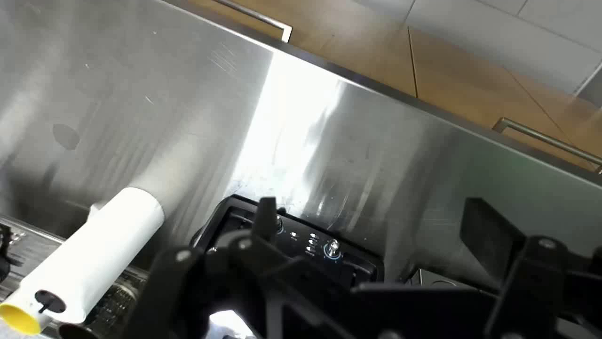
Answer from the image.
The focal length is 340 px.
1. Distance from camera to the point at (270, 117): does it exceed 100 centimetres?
No.
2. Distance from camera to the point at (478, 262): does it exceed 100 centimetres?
No.
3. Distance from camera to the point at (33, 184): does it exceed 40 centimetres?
Yes.
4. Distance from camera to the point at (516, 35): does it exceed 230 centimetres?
No.
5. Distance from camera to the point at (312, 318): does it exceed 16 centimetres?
No.
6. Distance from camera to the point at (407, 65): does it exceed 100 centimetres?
No.
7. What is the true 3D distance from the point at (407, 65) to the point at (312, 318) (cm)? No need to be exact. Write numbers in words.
Sixty-seven centimetres.
